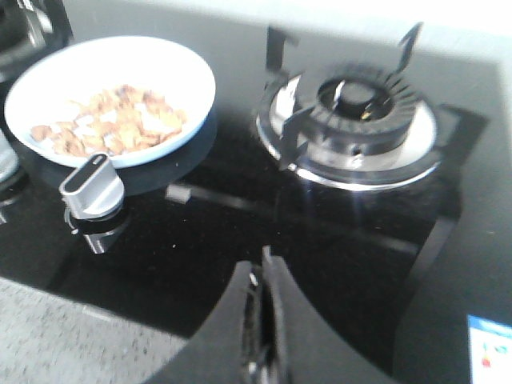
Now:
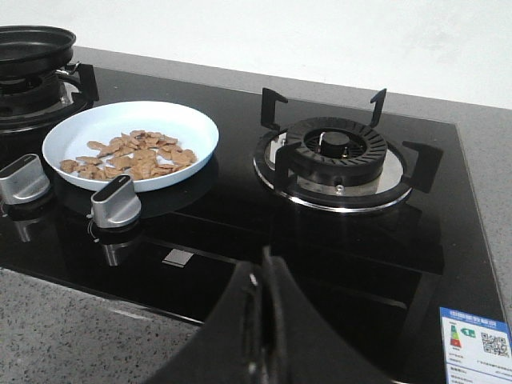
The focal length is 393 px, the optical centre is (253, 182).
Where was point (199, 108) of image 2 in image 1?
[192, 45]
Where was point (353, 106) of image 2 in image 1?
[376, 37]
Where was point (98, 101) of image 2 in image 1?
[73, 37]
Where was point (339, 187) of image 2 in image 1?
[357, 158]
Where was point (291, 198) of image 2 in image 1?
[300, 173]
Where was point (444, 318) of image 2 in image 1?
[473, 330]
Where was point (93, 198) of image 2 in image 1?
[63, 188]
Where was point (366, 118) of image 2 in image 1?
[393, 58]
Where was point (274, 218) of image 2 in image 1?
[280, 199]
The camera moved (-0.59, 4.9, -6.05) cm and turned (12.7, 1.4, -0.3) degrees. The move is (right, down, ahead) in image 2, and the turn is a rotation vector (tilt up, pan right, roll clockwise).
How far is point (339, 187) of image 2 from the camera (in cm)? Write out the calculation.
In image 1: (357, 158)
Lens distortion: small
Corrected for the turn = (357, 158) rotated by (-12.7, -1.4, 0.3) degrees = (348, 246)
Disparity in y = 246 − 187 = 59 px
Pixels from centre = 246 − 182 = 64 px
Depth = (focal length × move down − pixels from centre × move ahead) ÷ disparity = (393 × 4.9 − 64 × (-6.05)) ÷ 59 = (1925.7 − (-387.2)) ÷ 59 = 2312.9 ÷ 59 = 39.2 cm
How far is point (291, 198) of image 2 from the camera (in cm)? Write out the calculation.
In image 1: (300, 173)
Lens distortion: small
Corrected for the turn = (300, 173) rotated by (-12.7, -1.4, 0.3) degrees = (291, 261)
Disparity in y = 261 − 198 = 63 px
Pixels from centre = 261 − 182 = 79 px
Depth = (focal length × move down − pixels from centre × move ahead) ÷ disparity = (393 × 4.9 − 79 × (-6.05)) ÷ 63 = (1925.7 − (-477.95)) ÷ 63 = 2403.65 ÷ 63 = 38.2 cm
